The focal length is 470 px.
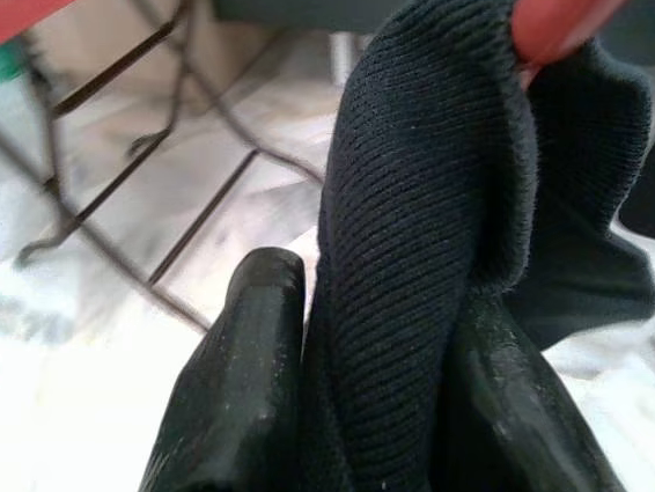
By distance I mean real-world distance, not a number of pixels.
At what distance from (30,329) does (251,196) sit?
20.64 inches

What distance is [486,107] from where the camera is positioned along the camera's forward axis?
62 mm

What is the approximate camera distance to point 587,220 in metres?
0.09

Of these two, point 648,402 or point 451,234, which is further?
point 648,402

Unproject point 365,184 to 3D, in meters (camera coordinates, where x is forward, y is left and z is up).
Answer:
(0.064, -0.005, 0.008)

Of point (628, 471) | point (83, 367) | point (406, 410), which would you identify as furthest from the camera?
point (83, 367)

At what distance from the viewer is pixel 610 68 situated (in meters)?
0.07

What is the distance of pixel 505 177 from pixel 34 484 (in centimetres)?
92.2

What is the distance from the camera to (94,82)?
707mm

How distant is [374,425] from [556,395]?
22 mm

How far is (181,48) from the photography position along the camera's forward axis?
0.83 m

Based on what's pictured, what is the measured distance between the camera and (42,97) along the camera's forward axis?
0.64 m

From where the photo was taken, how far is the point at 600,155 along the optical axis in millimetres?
83

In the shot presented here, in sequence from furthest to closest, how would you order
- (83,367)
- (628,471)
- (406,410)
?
1. (83,367)
2. (628,471)
3. (406,410)

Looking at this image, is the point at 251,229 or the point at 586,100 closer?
the point at 586,100

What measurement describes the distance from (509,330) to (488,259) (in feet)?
0.03

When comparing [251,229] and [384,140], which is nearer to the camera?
[384,140]

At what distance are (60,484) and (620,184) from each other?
35.47 inches

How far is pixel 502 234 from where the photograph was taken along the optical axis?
0.07 m

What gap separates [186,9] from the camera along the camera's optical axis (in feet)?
2.52

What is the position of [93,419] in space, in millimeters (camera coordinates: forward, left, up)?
(799, 403, -298)

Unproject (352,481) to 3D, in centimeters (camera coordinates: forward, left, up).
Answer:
(6.1, -0.3, -3.0)
